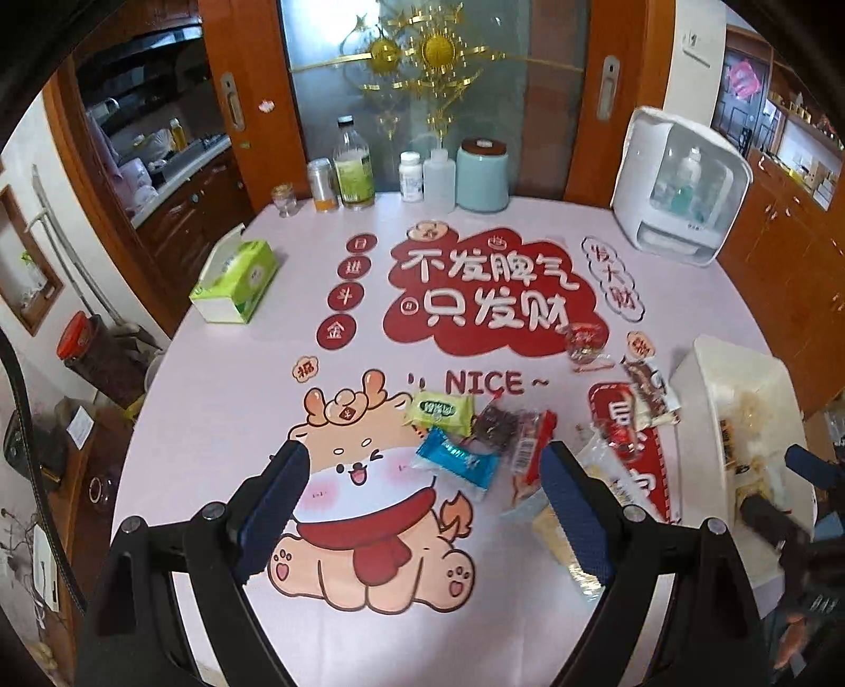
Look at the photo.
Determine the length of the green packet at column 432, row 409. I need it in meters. 0.069 meters.
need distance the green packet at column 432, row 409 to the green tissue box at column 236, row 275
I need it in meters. 0.345 meters.
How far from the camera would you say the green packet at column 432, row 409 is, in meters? 0.343 meters.
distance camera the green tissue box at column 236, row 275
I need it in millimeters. 417 millimeters.
